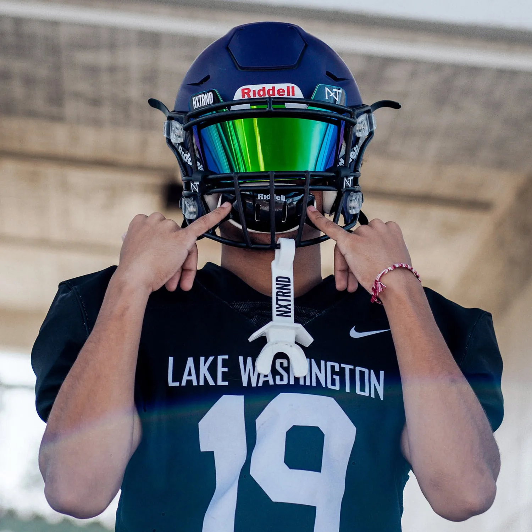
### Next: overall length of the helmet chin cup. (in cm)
12cm

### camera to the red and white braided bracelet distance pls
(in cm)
137cm

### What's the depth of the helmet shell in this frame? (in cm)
158cm

